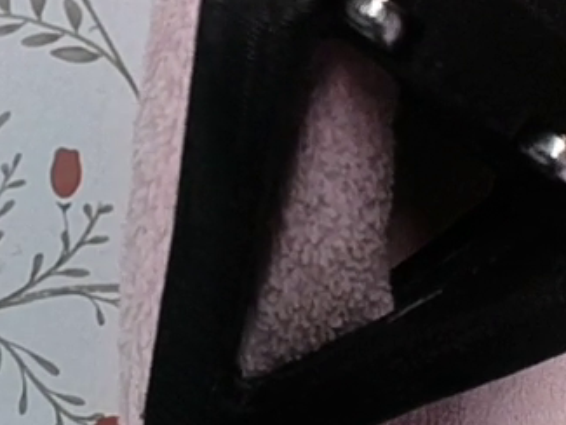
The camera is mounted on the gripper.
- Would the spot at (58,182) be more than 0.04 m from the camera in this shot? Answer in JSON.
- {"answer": true}
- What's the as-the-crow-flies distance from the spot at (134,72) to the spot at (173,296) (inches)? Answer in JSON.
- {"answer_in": 2.0}
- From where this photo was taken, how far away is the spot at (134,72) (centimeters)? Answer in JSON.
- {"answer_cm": 10.0}
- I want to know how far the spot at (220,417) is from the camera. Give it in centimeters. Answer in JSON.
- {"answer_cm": 7.0}
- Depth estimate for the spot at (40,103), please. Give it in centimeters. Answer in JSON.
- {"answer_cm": 9.6}
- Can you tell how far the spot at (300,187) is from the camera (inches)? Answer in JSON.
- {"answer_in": 2.6}
